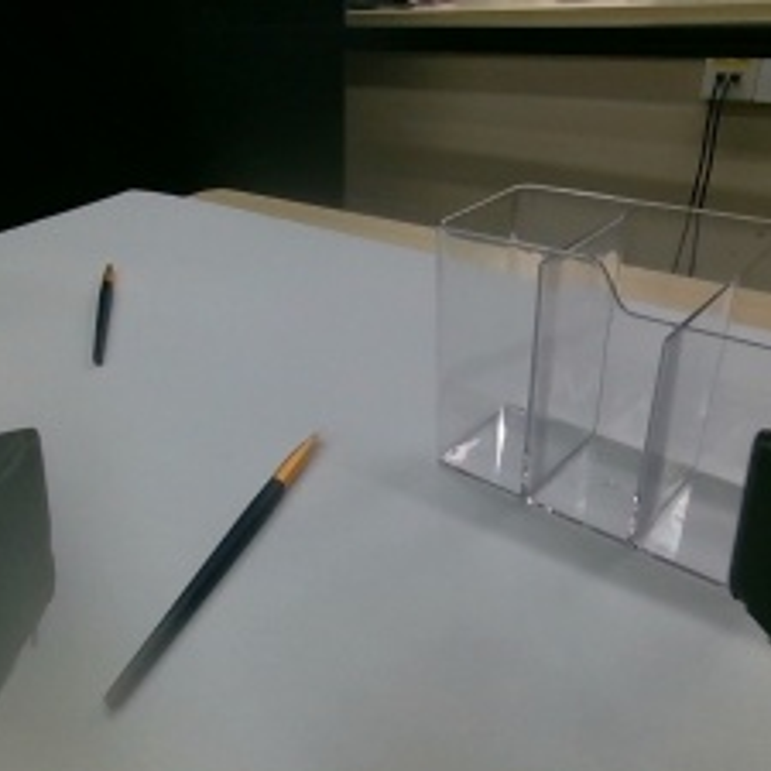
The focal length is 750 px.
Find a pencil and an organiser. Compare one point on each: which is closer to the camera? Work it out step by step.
Pencil: pixel (248, 522), depth ≈ 27.3 cm
Organiser: pixel (656, 327), depth ≈ 21.2 cm
Compare the depths: 21.2 < 27.3
Answer: organiser
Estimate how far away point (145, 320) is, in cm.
45.2
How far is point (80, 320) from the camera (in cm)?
45.9
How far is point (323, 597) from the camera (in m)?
0.245
